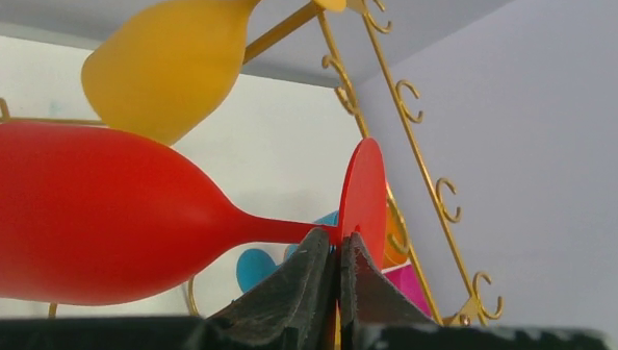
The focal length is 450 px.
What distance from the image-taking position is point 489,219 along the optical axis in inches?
35.86

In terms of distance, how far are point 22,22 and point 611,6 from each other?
0.897 meters

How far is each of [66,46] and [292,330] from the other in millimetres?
568

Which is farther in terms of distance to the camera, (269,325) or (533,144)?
(533,144)

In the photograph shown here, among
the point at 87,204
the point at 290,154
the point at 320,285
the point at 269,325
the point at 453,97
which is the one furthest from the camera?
the point at 453,97

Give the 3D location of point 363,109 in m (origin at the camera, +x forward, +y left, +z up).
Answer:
(1.060, -0.131, 0.153)

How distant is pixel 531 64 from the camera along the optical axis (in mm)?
848

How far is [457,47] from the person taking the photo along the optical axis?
92.7 centimetres

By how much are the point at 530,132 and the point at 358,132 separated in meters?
0.356

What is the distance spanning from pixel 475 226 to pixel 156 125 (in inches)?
30.68

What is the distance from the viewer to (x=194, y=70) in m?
0.293

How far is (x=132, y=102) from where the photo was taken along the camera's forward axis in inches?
11.90

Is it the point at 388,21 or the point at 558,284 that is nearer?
the point at 388,21

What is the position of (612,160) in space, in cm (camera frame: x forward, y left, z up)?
(77.9, -56.0, 2.7)

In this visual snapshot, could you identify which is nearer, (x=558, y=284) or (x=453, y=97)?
(x=558, y=284)

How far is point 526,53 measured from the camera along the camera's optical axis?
85.0cm

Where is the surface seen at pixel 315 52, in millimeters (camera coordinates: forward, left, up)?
(815, -14, 218)

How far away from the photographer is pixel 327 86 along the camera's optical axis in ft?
3.249

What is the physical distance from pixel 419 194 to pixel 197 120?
747mm

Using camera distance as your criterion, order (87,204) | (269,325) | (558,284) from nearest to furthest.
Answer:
(269,325) → (87,204) → (558,284)

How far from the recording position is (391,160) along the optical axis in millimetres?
1028

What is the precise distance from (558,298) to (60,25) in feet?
3.050

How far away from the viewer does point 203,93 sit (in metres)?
0.305
